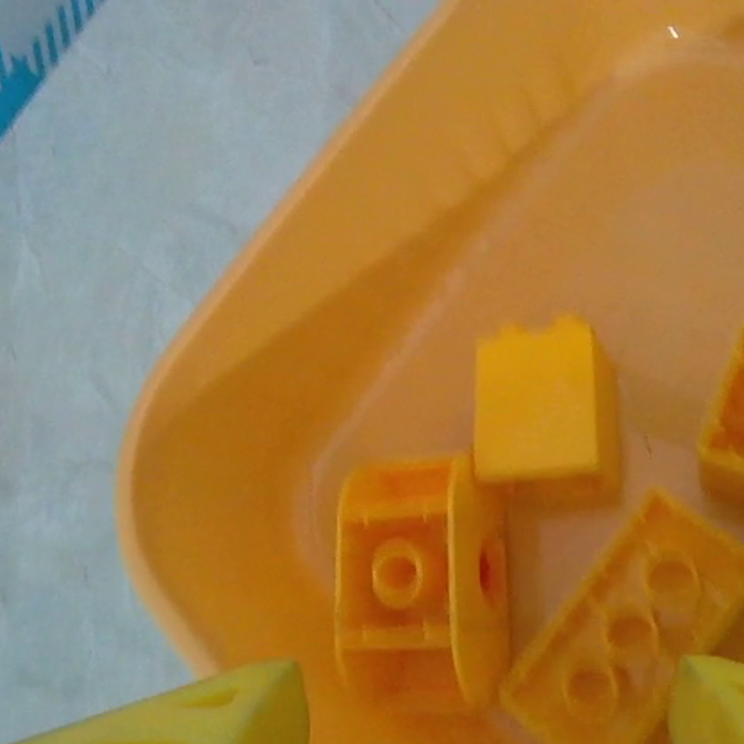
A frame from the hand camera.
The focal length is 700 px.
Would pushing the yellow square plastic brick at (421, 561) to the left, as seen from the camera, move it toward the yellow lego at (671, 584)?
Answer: no
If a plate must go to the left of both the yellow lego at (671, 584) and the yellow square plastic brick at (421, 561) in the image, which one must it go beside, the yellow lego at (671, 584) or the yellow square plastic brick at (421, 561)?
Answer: the yellow square plastic brick
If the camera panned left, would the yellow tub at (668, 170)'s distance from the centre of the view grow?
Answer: yes
